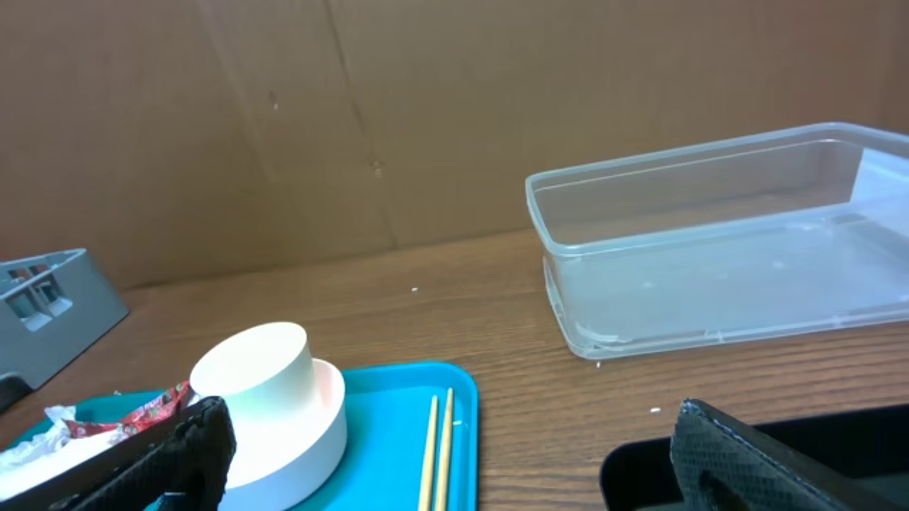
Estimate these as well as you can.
Camera view: the chopstick at (433, 406) left or right of the gripper? Tell me briefly. Left, no doubt.
how far do I still have to push forward to be even with the chopstick at (433, 406)
Tell me briefly. That'd be 20.2 centimeters.
